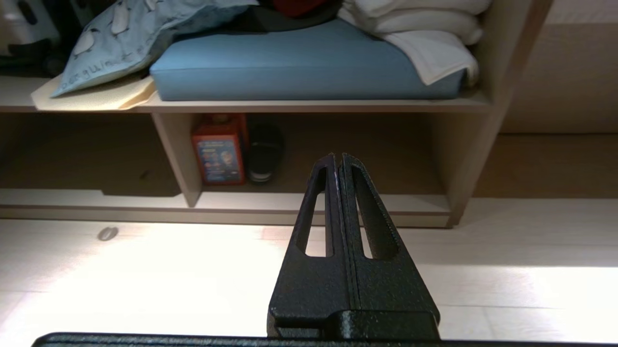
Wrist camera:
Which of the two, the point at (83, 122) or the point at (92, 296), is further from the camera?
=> the point at (83, 122)
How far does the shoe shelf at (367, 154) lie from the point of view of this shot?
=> 113.0 cm
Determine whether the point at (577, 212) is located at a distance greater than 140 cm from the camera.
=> no
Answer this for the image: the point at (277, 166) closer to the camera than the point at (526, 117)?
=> yes
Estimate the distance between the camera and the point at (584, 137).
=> 127.9 cm
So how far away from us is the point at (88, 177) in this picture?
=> 108.4 cm
